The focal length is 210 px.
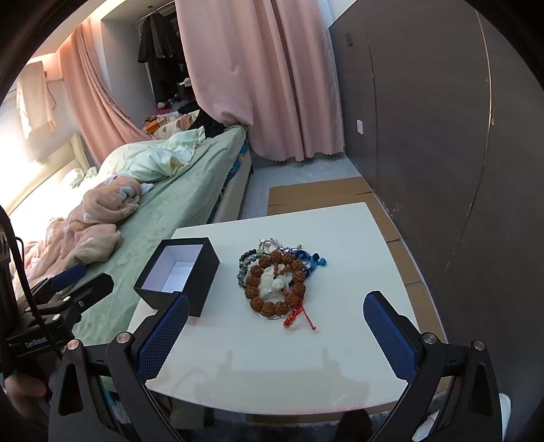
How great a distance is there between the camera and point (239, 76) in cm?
120.3

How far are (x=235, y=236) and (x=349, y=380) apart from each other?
318 mm

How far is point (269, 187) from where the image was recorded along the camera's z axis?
1.469 metres

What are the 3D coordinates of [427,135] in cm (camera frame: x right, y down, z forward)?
(51.0, -33.0, 50.5)

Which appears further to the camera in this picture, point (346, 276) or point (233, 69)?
point (233, 69)

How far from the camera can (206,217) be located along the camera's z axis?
26.91 inches

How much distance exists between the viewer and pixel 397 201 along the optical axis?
2.818 feet

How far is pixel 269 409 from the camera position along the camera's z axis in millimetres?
164

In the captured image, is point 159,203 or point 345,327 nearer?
point 345,327

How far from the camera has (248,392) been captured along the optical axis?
0.183m

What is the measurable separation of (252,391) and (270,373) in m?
0.031

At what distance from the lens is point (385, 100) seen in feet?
2.345

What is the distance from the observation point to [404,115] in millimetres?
607

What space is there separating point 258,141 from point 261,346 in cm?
162.0

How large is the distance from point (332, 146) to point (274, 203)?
74.5 cm

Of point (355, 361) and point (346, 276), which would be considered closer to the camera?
point (355, 361)

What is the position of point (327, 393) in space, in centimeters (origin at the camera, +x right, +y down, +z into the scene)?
(5.6, 16.8, 16.8)

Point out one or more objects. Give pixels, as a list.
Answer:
- dark green bead bracelet (245, 265)
- red cord (295, 313)
- brown bead bracelet (277, 284)
